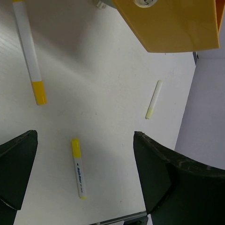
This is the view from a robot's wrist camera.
[request] Which way should I jog the tool to line it up with the yellow cap at x=76, y=148, left or right?
[reply] left
[request] What's the depth to the yellow drawer at x=169, y=23? I need it in metres. Number only.
[reply] 0.172
[request] How deep is the longer white pen at x=29, y=51 relative to the fingertips, in the gripper's pointing direction? I need it in metres. Number only.
[reply] 0.109
[request] Left or right of the claw is the longer white pen at x=29, y=51?
[reply] left
[request] Which way must you shift to be aligned with the yellow drawer at x=169, y=23: left or right?
[reply] right
